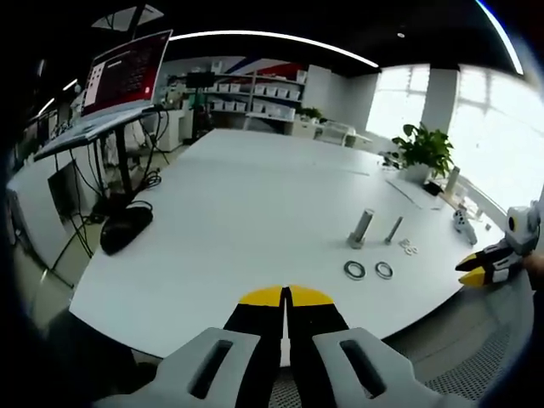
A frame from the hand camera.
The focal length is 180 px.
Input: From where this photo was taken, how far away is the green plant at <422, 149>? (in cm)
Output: 72.7 cm
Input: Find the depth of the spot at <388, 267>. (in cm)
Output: 25.1 cm
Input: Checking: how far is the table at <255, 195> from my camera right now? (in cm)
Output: 37.9 cm
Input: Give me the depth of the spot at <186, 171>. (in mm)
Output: 437 mm
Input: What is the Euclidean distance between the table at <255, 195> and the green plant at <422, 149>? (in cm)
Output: 95.7 cm
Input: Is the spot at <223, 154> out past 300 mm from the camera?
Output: yes
